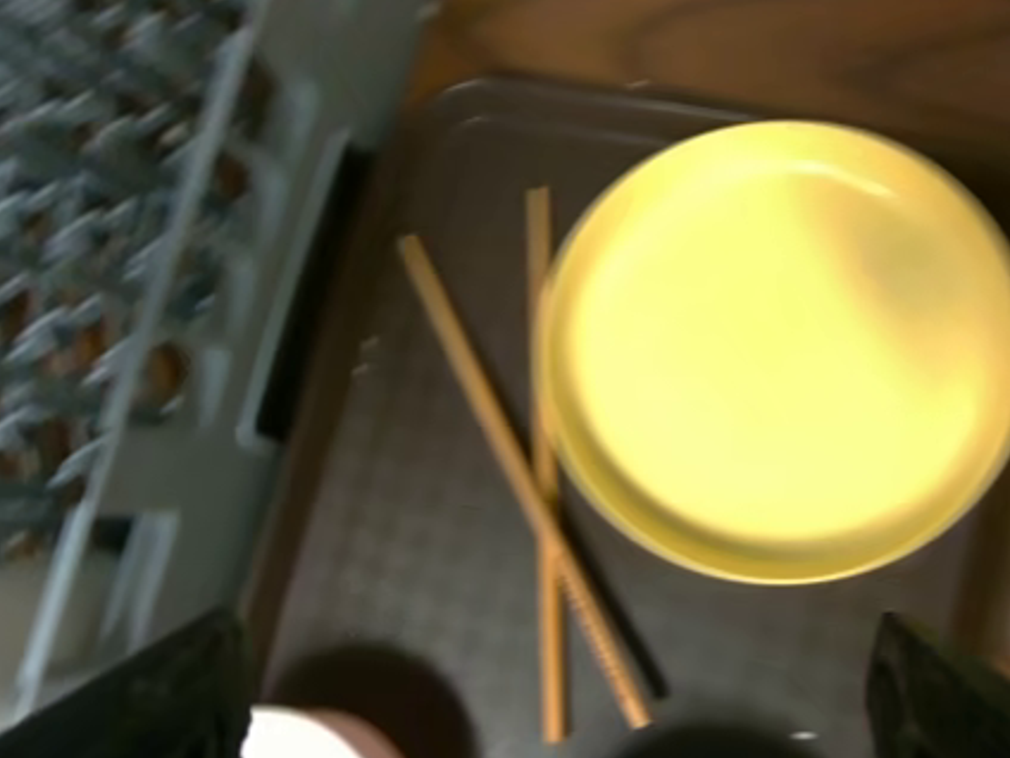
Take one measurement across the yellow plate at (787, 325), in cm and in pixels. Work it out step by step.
Real size: about 18.4 cm
Opposite edges: (784, 122), (784, 582)
Size in the image = 582 - 122 = 460 px
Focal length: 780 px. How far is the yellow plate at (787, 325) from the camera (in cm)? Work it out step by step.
Distance = focal length * real size / size in the image = 780 * 18.4 / 460 = 31.2 cm
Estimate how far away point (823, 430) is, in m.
0.311
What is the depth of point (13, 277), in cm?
40.8
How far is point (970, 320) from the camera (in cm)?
29.9
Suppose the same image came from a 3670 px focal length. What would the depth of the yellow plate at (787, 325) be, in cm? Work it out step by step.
Distance = focal length * real size / size in the image = 3670 * 18.4 / 460 = 146.8 cm
